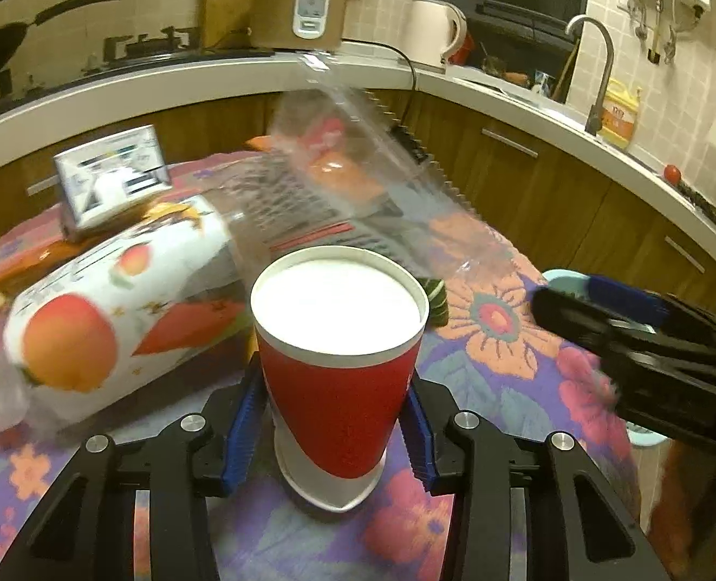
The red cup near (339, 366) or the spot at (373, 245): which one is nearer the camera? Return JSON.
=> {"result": "red cup near (339, 366)"}
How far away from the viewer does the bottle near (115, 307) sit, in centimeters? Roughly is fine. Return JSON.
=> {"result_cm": 10}
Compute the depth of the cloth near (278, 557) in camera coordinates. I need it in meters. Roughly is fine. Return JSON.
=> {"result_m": 0.10}
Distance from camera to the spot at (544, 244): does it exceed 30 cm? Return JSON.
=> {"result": true}
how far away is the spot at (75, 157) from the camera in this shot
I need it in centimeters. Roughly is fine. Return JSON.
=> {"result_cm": 10}
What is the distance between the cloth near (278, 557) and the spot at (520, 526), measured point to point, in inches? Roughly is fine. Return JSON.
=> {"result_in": 5}
